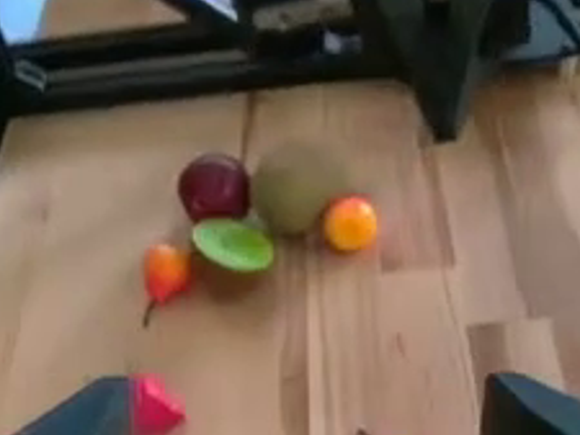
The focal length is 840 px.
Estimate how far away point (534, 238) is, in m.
0.492
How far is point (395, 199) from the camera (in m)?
0.530
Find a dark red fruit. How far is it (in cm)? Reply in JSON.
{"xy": [212, 186], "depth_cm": 51.0}
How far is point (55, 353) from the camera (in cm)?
49.6
